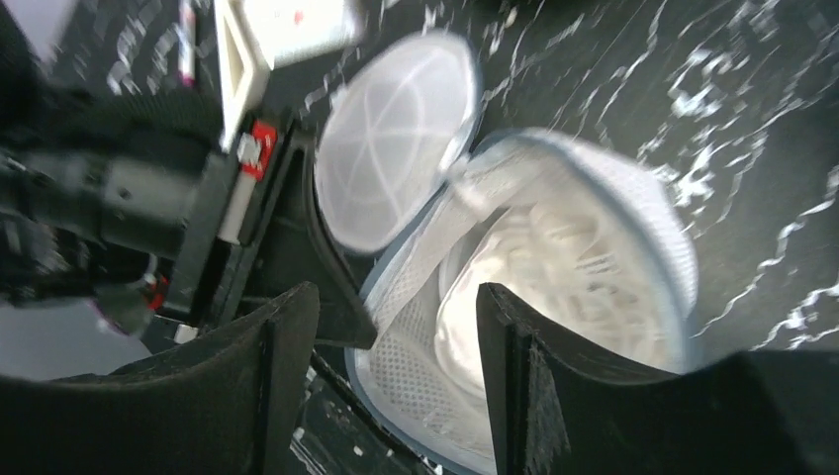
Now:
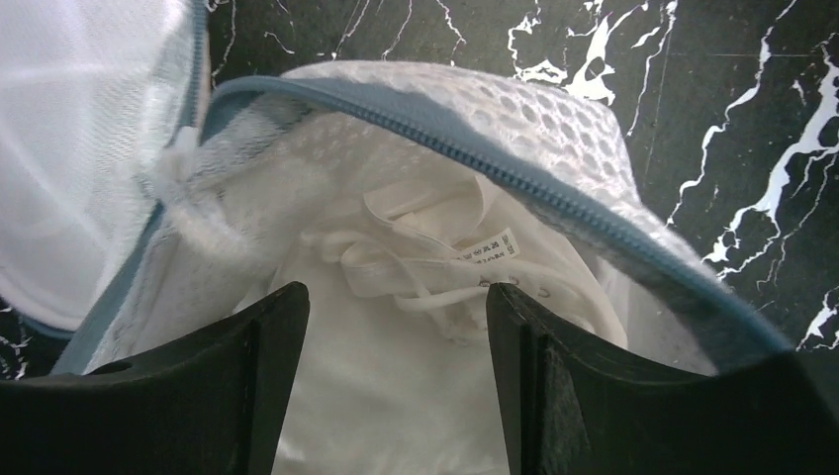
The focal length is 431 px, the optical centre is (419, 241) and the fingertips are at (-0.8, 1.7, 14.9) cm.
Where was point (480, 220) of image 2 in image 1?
[591, 245]
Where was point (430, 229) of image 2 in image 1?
[566, 245]
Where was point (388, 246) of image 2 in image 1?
[542, 255]
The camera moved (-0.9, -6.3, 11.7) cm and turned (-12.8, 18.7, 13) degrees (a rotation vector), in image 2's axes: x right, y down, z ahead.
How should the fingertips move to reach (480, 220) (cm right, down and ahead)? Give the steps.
In image 1: (591, 245)
Lens distortion: small
Corrected for the turn = (591, 245) rotated by (12.8, -18.7, -13) degrees = (431, 128)
Shift in y = 128 − 220 = -92 px
Pixels from centre = 128 − 241 = -113 px
Depth = (focal length × move down − pixels from centre × move ahead) / shift = (431 × (-6.3) − (-113) × 11.7) / (-92) = (-2715.3 − (-1322.1)) / (-92) = -1393.2 / (-92) = 15.1 cm
Right of the camera = (x − centre x) × depth / focal length = (480 − 419) × 15.1 / 431 = 2.1 cm
Down from the camera = (y − centre y) × depth / focal length = (220 − 241) × 15.1 / 431 = -0.7 cm
Offset = (right, down, depth) − fingertips = (2.1, -0.7, 15.1) − (-0.8, 1.7, 14.9) = (2.9, -2.4, 0.2) cm
Between the fingers? no
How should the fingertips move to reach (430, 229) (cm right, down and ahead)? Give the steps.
In image 1: (566, 245)
Lens distortion: small
Corrected for the turn = (566, 245) rotated by (12.8, -18.7, -13) degrees = (409, 133)
Shift in y = 133 − 229 = -96 px
Pixels from centre = 133 − 241 = -108 px
Depth = (focal length × move down − pixels from centre × move ahead) / shift = (431 × (-6.3) − (-108) × 11.7) / (-96) = (-2715.3 − (-1263.6)) / (-96) = -1451.7 / (-96) = 15.1 cm
Right of the camera = (x − centre x) × depth / focal length = (430 − 419) × 15.1 / 431 = 0.4 cm
Down from the camera = (y − centre y) × depth / focal length = (229 − 241) × 15.1 / 431 = -0.4 cm
Offset = (right, down, depth) − fingertips = (0.4, -0.4, 15.1) − (-0.8, 1.7, 14.9) = (1.2, -2.1, 0.2) cm
Between the fingers? no
